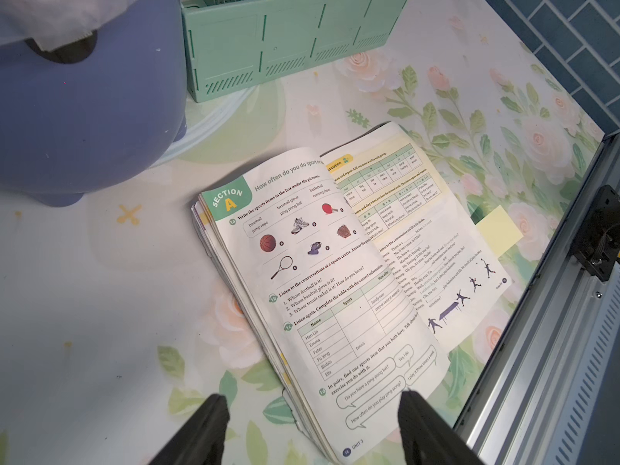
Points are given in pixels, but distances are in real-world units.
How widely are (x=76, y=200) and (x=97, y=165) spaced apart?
64 mm

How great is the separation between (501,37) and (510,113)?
0.182m

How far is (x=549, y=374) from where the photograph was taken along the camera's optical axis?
0.313 meters

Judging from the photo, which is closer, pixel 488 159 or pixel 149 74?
pixel 149 74

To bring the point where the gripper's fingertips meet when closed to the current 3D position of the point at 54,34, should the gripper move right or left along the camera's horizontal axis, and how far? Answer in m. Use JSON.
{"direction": "left", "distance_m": 0.093}

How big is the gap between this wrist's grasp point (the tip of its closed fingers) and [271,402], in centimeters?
16.3

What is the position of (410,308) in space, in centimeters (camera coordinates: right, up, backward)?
(10.6, -7.6, -27.0)

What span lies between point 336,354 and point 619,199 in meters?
0.577

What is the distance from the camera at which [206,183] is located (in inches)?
10.48

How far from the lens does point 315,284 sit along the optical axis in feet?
0.824

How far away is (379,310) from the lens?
258 mm

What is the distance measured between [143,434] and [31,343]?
0.105 meters

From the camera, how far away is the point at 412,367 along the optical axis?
0.258 metres

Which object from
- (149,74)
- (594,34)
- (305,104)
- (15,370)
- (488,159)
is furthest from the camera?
(594,34)

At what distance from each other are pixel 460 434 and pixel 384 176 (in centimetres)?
27.8

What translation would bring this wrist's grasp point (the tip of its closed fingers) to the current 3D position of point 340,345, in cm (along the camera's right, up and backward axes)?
(2.6, -4.8, -15.1)

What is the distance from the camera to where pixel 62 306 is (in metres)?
0.208

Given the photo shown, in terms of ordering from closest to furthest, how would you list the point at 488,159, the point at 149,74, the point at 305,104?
the point at 149,74
the point at 305,104
the point at 488,159

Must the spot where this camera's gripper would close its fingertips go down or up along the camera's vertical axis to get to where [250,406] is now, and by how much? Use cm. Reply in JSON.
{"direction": "down", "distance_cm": 8.8}

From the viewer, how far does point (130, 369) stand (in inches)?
8.16

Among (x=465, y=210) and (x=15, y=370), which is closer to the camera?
(x=15, y=370)

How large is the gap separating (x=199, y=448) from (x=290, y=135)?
0.289m

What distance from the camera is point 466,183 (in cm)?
36.3

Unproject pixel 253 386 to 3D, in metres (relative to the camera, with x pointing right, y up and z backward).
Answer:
(-0.049, -0.127, -0.226)

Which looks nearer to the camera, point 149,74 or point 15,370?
point 149,74

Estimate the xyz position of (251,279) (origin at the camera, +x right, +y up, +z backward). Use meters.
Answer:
(-0.056, -0.042, -0.249)

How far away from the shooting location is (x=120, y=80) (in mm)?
149
